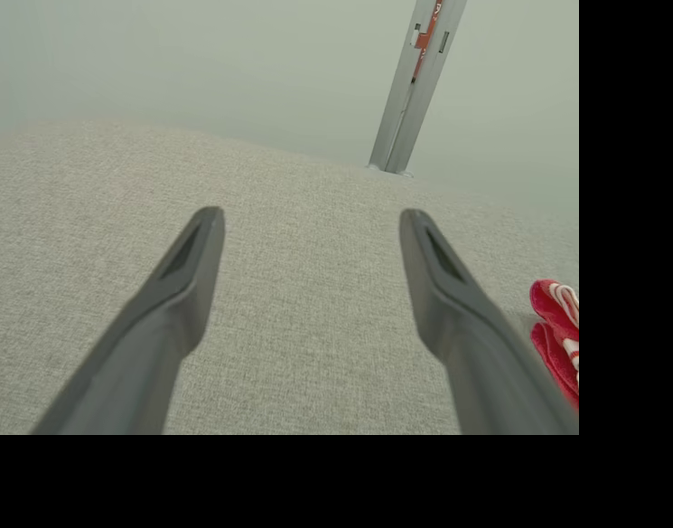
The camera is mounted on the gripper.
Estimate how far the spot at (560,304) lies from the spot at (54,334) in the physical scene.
0.295 m

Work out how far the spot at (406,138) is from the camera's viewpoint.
0.802 m

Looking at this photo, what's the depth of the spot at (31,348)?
0.227 m

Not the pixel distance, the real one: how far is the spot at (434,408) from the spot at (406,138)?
0.631 m

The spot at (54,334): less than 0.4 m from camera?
Yes

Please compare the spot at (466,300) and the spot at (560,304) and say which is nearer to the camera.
The spot at (466,300)

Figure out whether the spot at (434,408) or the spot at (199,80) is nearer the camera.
The spot at (434,408)

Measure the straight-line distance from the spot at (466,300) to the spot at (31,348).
0.227 m

